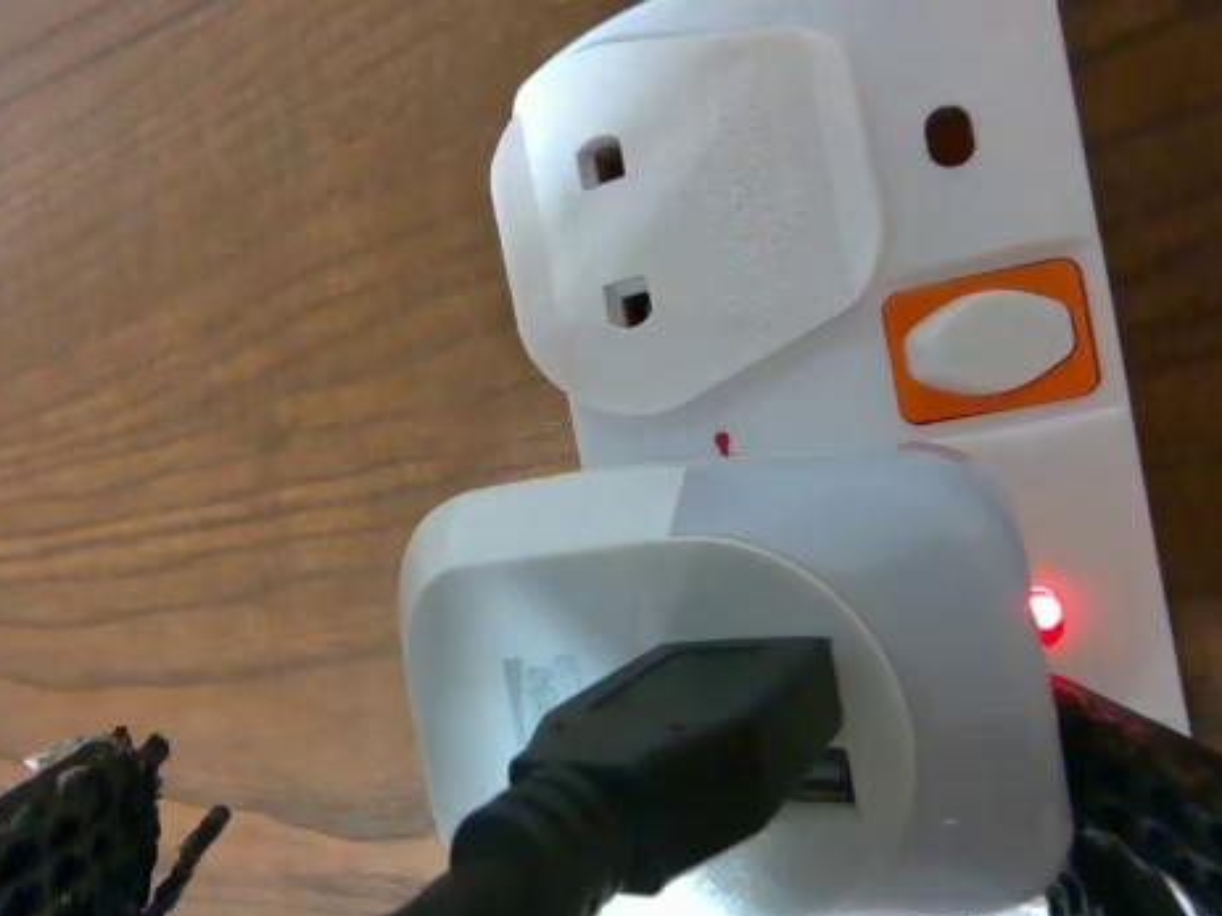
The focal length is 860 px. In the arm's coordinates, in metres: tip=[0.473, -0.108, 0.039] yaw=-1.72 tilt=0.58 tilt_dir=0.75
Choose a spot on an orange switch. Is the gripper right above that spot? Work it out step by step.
Orange switch: at (991, 344)
Going straight down, the gripper lands at: (549, 785)
Offset right in the image ≈ 0.041 m
Offset up in the image ≈ 0.050 m
Image right, in the arm's axes = (cos(yaw), sin(yaw)) = (cos(-1.72), sin(-1.72)) = (-0.149, -0.989)
Image up, in the arm's axes = (-sin(yaw), cos(yaw)) = (0.989, -0.149)
Move = offset right * image right + offset up * image up = 0.041 * (-0.149, -0.989) + 0.050 * (0.989, -0.149) = (0.043, -0.048) m
Target = tip + move = (0.473, -0.108) + (0.043, -0.048) = (0.516, -0.156) m
Length of the move = sqrt(0.043^2 + (-0.048)^2) = 0.064 m
Lined up (within 0.02 m)? 0.064 >= 0.02, so no
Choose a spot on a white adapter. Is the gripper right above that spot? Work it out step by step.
White adapter: at (753, 574)
Going straight down, the gripper lands at: (549, 785)
Offset right in the image ≈ 0.024 m
Offset up in the image ≈ 0.028 m
Image right, in the arm's axes = (cos(yaw), sin(yaw)) = (cos(-1.72), sin(-1.72)) = (-0.149, -0.989)
Image up, in the arm's axes = (-sin(yaw), cos(yaw)) = (0.989, -0.149)
Move = offset right * image right + offset up * image up = 0.024 * (-0.149, -0.989) + 0.028 * (0.989, -0.149) = (0.024, -0.028) m
Target = tip + move = (0.473, -0.108) + (0.024, -0.028) = (0.497, -0.136) m
Length of the move = sqrt(0.024^2 + (-0.028)^2) = 0.037 m
Lined up (within 0.02 m)? 0.037 >= 0.02, so no
